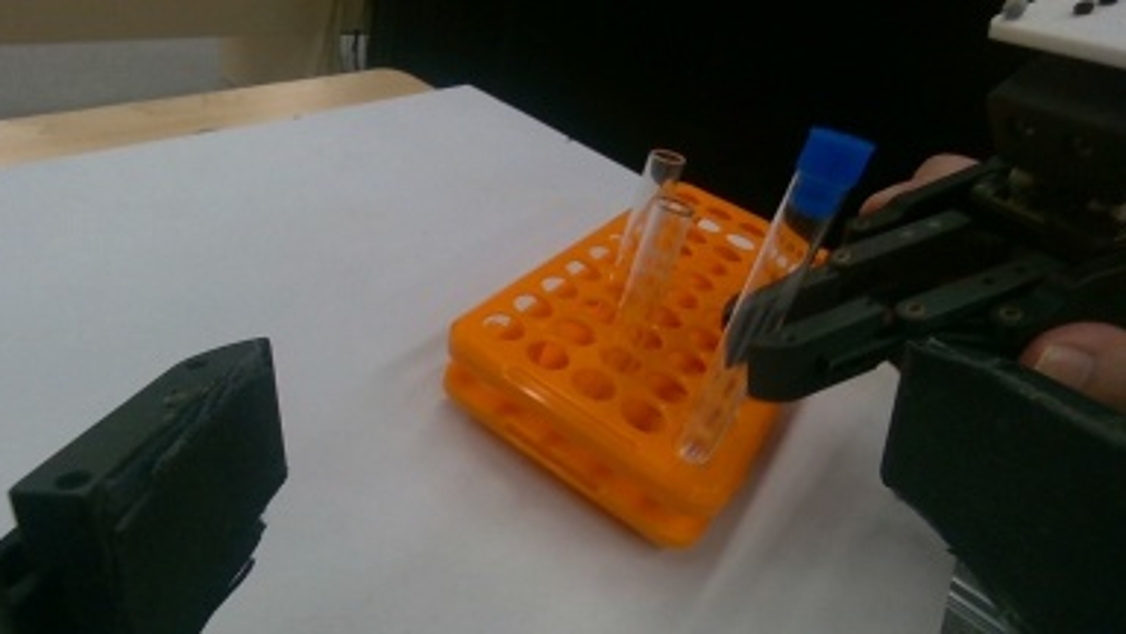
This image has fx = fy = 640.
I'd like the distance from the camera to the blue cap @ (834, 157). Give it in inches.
6.4 inches
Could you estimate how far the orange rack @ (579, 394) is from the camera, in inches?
9.6 inches
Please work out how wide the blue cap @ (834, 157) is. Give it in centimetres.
1.5 centimetres
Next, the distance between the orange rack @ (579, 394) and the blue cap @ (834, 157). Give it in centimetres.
11.9 centimetres
